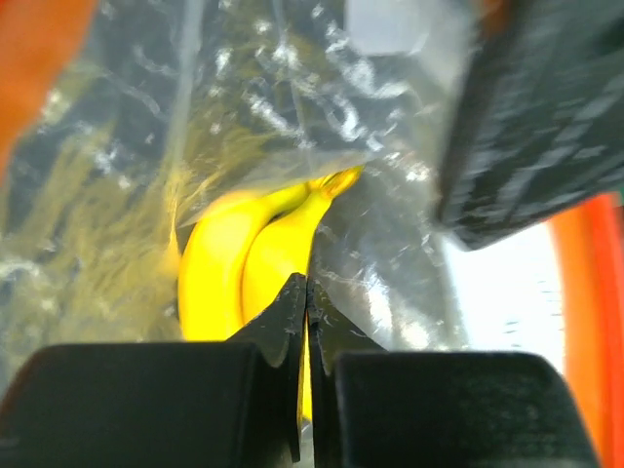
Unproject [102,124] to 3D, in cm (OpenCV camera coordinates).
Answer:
(-15.4, -8.3, 27.6)

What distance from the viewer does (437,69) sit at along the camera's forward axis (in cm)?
30.3

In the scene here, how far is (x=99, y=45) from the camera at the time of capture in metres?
0.283

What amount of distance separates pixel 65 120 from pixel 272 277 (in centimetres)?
20.5

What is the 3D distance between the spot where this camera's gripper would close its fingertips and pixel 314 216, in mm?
92

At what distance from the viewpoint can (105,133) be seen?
0.903 feet

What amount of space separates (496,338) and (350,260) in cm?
12.4

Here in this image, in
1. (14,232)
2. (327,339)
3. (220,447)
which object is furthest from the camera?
(14,232)

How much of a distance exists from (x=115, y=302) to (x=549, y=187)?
10.71 inches

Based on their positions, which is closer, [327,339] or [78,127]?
[327,339]

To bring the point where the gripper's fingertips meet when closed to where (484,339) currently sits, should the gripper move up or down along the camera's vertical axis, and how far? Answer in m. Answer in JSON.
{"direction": "down", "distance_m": 0.057}

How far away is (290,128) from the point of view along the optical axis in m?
0.287

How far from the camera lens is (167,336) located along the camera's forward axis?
0.262 meters

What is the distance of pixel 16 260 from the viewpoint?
0.260m

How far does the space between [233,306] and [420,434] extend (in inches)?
7.11

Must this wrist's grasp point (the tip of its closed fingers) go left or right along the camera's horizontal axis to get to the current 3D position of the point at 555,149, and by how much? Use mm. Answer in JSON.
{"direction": "right", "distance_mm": 37}

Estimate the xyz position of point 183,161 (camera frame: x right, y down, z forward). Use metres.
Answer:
(-0.095, -0.056, 0.278)

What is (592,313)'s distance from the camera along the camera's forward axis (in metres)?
0.290

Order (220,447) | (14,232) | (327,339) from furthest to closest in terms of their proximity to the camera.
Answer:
(14,232) → (327,339) → (220,447)

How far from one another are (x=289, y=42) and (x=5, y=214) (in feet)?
0.791

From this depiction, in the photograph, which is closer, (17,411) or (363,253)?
(17,411)

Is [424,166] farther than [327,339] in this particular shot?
Yes

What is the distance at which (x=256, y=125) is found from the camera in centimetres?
28.5

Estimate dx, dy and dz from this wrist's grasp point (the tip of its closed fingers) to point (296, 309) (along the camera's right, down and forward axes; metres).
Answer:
(-0.003, 0.001, -0.042)

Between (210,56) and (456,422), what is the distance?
314 millimetres

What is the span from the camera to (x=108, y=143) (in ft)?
0.901

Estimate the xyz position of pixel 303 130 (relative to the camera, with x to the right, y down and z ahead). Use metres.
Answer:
(-0.007, -0.081, 0.288)
